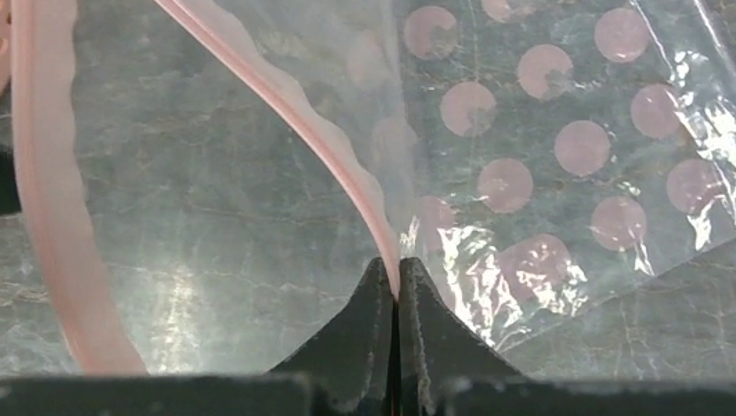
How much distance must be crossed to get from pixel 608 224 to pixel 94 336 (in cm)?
24.8

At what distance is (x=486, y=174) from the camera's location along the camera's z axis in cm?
28.1

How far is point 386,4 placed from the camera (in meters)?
0.281

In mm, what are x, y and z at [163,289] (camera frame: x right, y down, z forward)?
(-95, 38, 288)

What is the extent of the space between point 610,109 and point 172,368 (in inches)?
9.50

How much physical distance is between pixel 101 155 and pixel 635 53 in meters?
0.258

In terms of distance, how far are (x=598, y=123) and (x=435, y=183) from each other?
0.083 metres

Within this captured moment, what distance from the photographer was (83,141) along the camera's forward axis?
0.945 feet

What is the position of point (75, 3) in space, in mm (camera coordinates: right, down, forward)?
(-136, -96, 286)

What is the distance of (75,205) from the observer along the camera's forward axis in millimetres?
287

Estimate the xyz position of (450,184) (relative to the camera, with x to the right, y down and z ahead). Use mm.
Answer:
(39, -11, 281)

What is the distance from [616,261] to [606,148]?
5.4 centimetres

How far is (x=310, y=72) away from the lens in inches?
10.69

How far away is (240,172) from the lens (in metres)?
0.285

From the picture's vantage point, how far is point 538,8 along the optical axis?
27.8 cm

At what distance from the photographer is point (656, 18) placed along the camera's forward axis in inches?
10.87

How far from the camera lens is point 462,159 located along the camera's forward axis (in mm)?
281

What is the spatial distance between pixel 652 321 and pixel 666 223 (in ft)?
0.156
